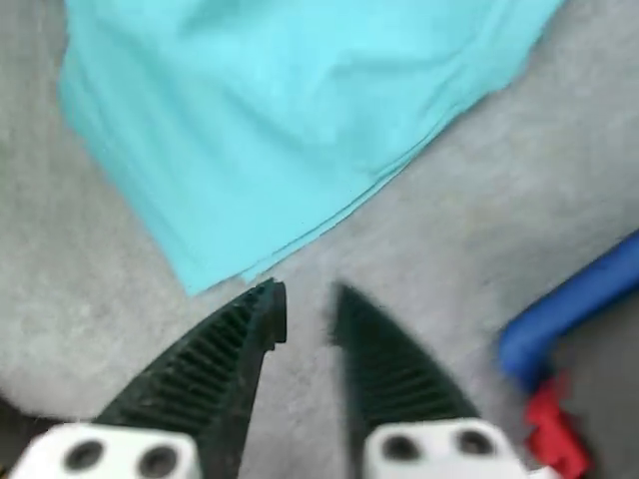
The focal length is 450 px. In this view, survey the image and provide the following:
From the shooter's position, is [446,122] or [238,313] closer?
[238,313]

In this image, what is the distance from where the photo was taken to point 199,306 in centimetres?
23.0

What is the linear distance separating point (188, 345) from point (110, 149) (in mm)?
130

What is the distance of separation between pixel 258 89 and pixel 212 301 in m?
0.107

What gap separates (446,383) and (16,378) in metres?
0.244

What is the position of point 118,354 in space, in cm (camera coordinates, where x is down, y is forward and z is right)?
(6.3, 23.9, -10.3)

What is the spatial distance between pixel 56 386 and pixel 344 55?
225 mm

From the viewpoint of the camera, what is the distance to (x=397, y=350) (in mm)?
103

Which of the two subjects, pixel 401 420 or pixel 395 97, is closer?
pixel 401 420

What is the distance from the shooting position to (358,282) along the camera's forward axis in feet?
0.740

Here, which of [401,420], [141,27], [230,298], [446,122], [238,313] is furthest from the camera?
[230,298]

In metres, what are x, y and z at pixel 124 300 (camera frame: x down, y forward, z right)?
(0.033, 0.228, -0.095)

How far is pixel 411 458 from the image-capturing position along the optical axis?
0.075 m

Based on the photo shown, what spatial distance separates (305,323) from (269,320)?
0.115m

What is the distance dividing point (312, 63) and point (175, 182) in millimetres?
80

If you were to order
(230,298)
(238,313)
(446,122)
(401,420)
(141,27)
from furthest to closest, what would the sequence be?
(230,298) → (446,122) → (141,27) → (238,313) → (401,420)

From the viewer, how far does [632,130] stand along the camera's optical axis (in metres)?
0.198

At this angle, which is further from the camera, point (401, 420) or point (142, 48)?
point (142, 48)

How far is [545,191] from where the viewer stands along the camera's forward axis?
8.22 inches

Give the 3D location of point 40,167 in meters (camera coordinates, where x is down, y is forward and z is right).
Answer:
(-0.030, 0.202, -0.121)

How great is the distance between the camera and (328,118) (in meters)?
0.195

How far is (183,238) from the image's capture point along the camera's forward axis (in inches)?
8.48

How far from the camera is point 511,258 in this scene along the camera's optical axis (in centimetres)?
22.2
